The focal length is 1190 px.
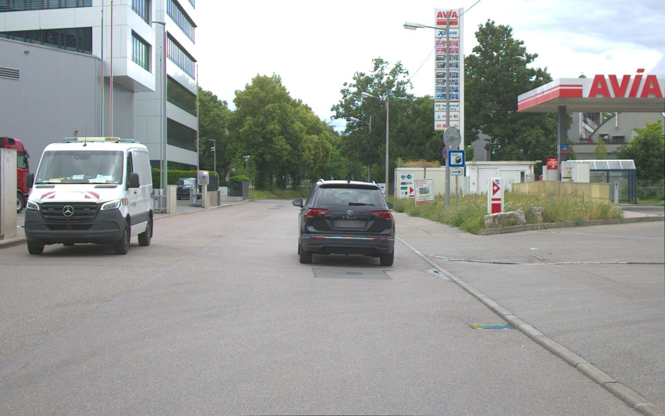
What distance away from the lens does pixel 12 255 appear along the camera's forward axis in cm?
2253

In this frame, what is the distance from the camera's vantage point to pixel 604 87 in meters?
49.2

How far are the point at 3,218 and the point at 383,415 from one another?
20.7 metres

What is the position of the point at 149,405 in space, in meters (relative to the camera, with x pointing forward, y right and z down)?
(8.17, -1.24, 1.38)

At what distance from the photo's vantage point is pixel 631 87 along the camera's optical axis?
1936 inches

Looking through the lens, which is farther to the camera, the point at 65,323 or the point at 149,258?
the point at 149,258

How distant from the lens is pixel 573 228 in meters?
34.4

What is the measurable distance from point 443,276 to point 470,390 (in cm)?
1096

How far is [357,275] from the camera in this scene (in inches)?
790

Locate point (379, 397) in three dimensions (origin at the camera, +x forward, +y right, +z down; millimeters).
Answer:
(8819, 368, 1429)

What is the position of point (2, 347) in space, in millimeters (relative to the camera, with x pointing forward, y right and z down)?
(10846, -2999, 1307)

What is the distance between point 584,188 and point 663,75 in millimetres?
7447

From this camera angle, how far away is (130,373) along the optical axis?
9.59 m

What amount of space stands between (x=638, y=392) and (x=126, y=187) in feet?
53.6

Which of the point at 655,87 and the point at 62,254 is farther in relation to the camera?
the point at 655,87

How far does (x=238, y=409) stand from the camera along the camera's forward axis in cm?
817

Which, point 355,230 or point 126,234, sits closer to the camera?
point 355,230

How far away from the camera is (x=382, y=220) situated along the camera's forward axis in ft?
70.6

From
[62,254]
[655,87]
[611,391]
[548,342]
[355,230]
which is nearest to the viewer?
[611,391]

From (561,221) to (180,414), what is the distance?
94.6ft

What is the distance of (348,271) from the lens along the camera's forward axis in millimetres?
20440

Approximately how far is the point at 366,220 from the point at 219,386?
12654mm

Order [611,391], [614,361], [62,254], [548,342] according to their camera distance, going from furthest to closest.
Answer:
[62,254]
[548,342]
[614,361]
[611,391]
